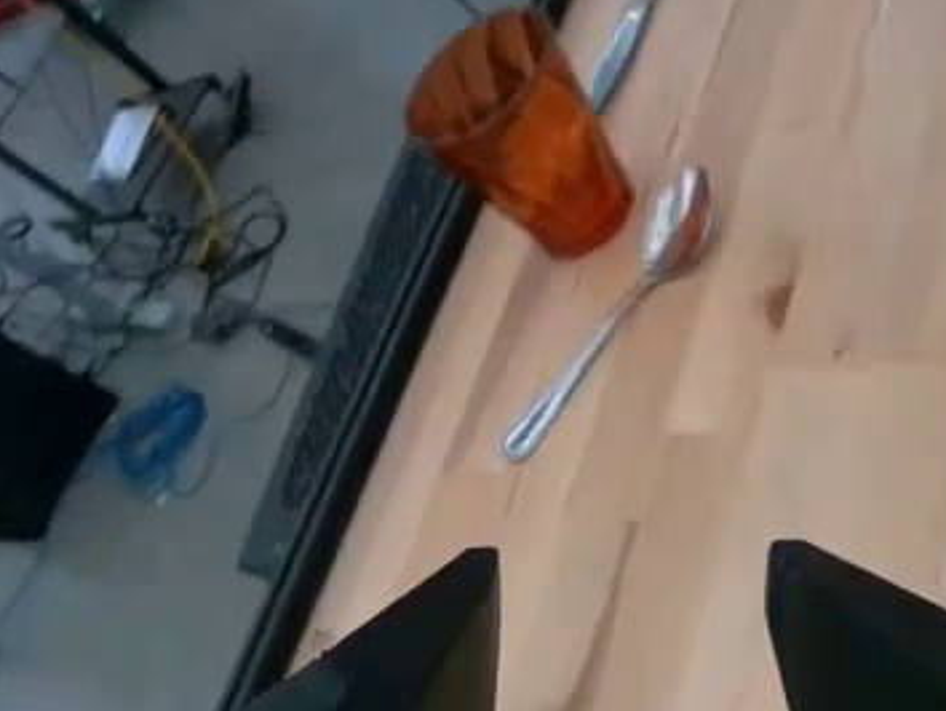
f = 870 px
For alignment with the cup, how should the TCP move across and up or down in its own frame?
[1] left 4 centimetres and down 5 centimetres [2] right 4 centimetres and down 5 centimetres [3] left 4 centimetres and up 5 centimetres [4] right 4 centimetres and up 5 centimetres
3
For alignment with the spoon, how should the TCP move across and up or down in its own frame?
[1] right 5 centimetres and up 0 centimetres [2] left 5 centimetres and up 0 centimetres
1
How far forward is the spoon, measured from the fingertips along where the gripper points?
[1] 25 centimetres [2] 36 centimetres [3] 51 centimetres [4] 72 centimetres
2
